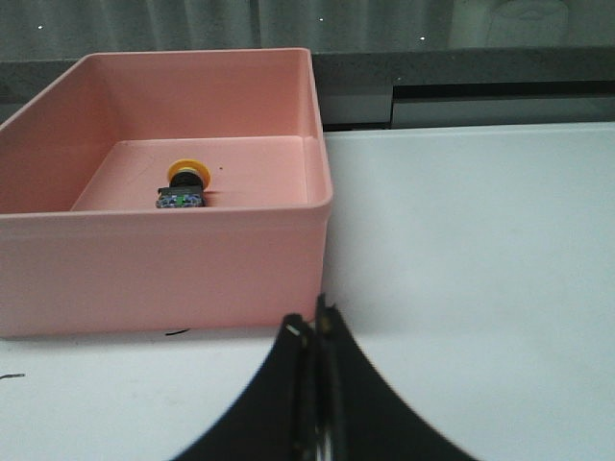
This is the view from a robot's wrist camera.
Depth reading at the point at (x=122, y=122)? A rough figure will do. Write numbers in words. five hundred forty-eight millimetres
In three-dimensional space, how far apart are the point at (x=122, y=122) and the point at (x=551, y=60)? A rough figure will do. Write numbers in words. four hundred ninety-three millimetres
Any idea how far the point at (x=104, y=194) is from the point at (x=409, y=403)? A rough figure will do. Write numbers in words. three hundred forty-three millimetres
